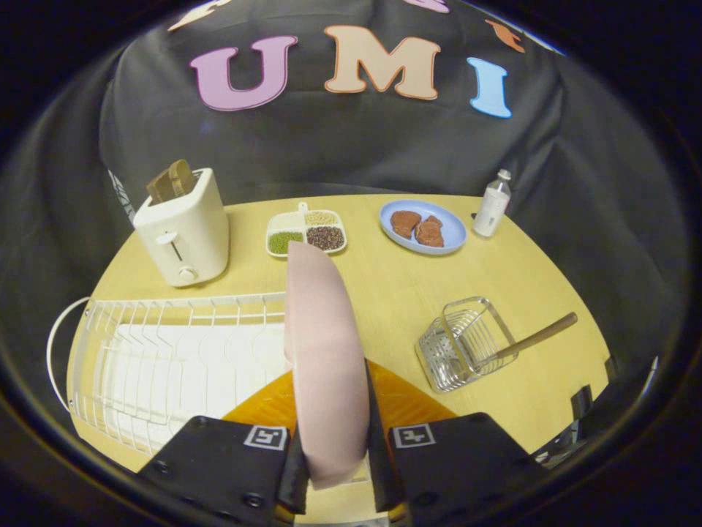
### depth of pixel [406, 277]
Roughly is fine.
0.43 meters

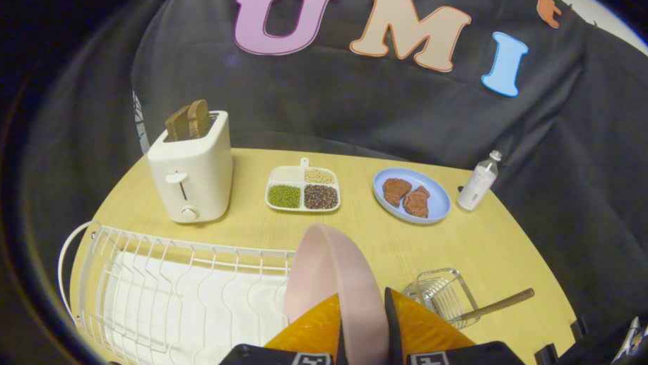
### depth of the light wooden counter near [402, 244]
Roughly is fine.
0.43 meters

